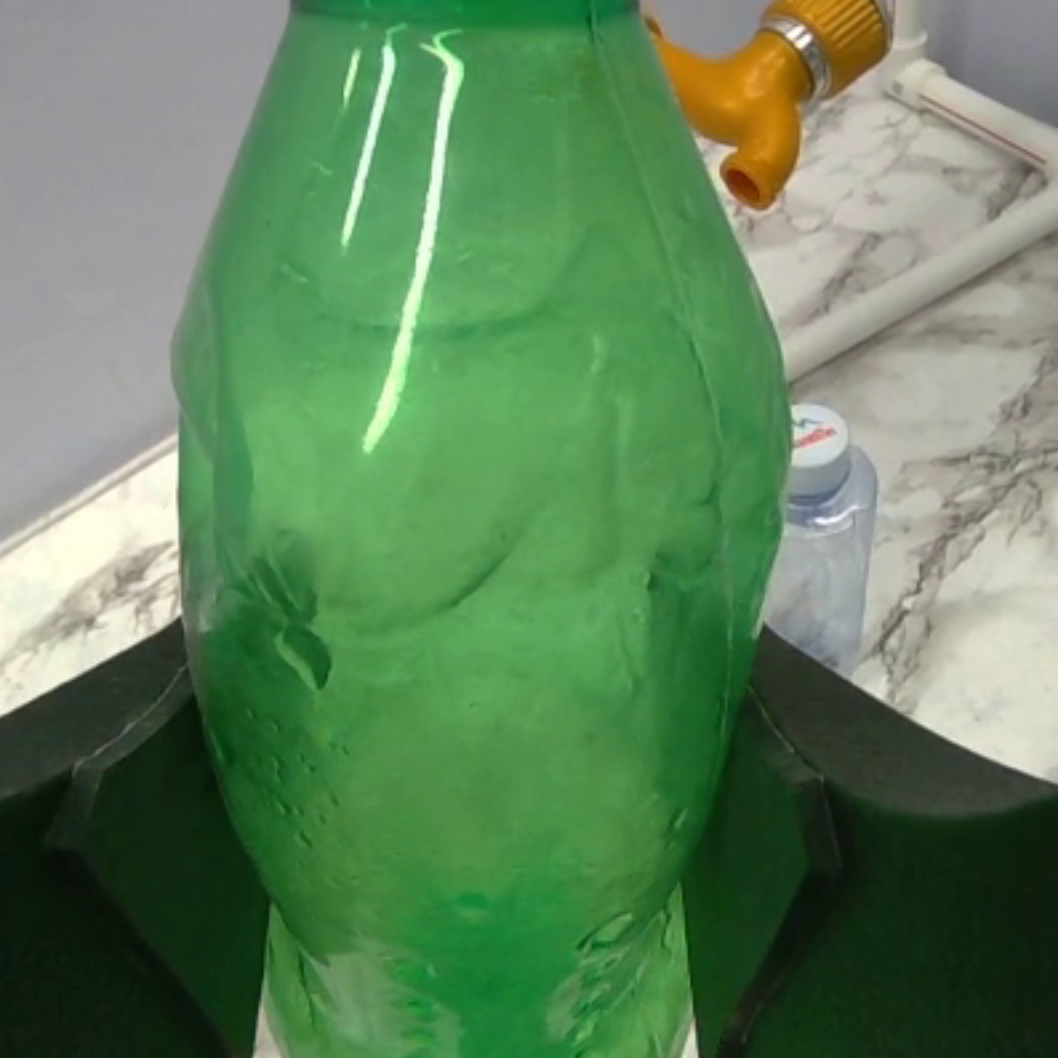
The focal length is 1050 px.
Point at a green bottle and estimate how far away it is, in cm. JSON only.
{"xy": [470, 481], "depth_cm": 7.2}
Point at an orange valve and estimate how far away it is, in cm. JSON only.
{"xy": [790, 54], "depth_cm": 33.1}
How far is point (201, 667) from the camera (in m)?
0.091
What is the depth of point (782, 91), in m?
0.330
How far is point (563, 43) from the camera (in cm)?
6.8
